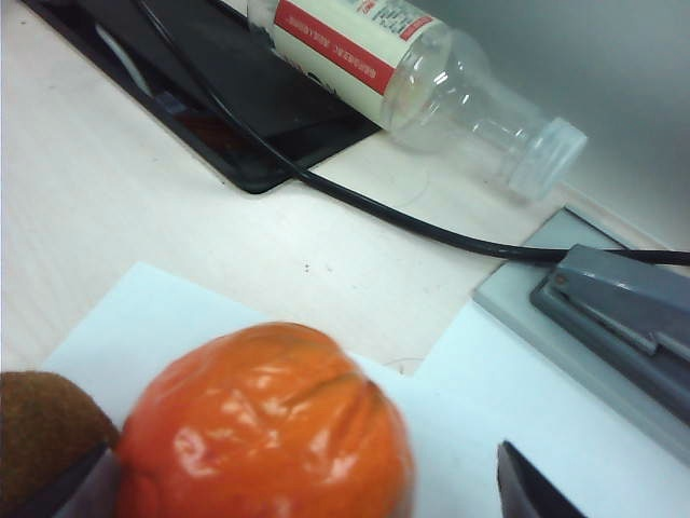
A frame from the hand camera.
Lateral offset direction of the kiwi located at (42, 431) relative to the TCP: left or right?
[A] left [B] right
[A] left
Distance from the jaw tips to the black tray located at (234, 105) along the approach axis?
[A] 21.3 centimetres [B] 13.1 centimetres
[A] 21.3 centimetres
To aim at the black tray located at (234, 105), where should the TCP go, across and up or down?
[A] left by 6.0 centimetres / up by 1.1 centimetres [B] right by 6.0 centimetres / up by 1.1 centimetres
[A] left by 6.0 centimetres / up by 1.1 centimetres
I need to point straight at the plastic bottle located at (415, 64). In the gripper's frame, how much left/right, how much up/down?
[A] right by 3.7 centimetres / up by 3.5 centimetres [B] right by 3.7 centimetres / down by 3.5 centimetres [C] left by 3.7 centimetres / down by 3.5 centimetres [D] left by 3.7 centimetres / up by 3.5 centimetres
[A] right by 3.7 centimetres / up by 3.5 centimetres
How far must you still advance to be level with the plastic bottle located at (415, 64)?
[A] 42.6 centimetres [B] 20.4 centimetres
[B] 20.4 centimetres
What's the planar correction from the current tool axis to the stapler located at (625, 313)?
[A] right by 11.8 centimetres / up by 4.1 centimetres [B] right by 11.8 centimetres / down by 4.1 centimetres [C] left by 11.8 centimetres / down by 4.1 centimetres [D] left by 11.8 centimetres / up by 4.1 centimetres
[B] right by 11.8 centimetres / down by 4.1 centimetres
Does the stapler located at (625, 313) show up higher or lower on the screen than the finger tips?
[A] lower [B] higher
[B] higher
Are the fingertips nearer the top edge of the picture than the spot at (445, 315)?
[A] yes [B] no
[B] no
